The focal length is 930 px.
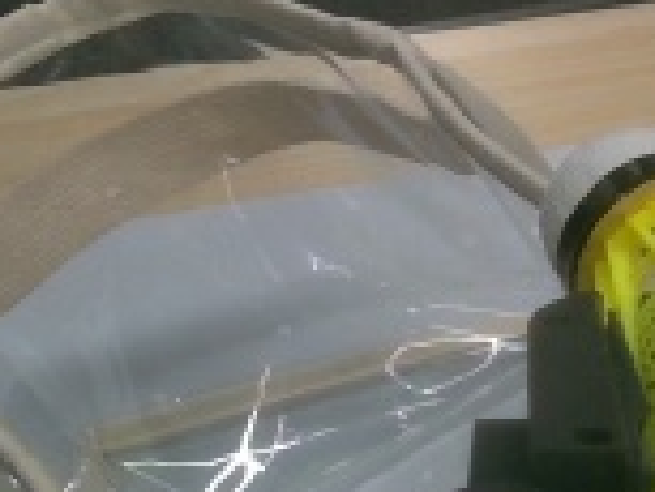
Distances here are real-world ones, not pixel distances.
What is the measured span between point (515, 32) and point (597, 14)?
2.00 inches

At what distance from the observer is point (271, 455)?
33.1 centimetres

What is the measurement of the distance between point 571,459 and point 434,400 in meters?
0.267

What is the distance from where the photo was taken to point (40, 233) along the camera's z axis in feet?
0.894

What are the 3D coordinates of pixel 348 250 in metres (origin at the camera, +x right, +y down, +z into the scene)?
(0.010, 0.002, 0.379)

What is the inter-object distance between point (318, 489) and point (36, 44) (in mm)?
165

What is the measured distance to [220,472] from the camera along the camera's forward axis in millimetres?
327

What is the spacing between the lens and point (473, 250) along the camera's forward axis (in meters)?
0.379

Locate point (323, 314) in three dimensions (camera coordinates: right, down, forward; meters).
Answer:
(0.000, 0.026, 0.362)

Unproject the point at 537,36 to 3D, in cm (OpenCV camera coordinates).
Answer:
(11.2, -11.2, 49.1)

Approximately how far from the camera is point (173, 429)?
33.5cm

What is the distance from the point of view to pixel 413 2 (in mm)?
1472

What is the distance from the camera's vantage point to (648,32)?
49.7cm

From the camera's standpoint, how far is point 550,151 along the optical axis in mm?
438

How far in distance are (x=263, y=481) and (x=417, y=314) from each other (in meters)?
0.086

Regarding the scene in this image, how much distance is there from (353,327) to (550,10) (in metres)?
1.252

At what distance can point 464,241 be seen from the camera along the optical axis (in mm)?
382

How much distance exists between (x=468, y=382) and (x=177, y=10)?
0.169m
